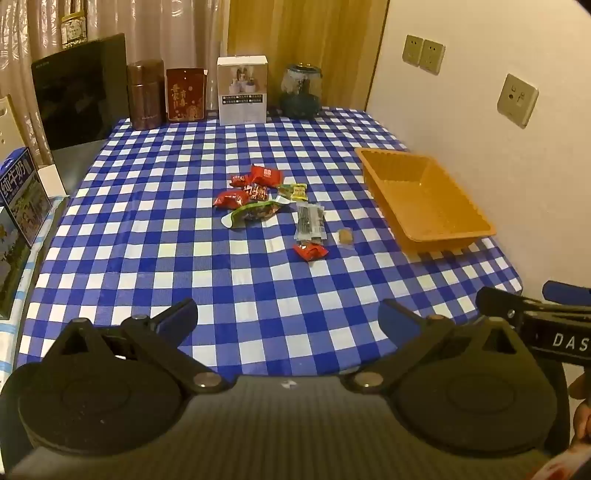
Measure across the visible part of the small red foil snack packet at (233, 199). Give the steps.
True size ≈ 5.9 cm
Edge pixels: (215, 199), (250, 199)
Size in the image = 250 − 215 = 35 px
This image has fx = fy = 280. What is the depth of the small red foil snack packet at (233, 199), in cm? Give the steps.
Distance from the camera = focal length × true size / size in the image = 280 × 5.9 / 35 = 47.2 cm
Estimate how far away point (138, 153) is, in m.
0.574
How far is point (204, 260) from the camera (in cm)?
37.9
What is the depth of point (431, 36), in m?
0.524
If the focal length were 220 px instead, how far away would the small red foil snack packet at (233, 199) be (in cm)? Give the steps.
Distance from the camera = focal length × true size / size in the image = 220 × 5.9 / 35 = 37.1 cm
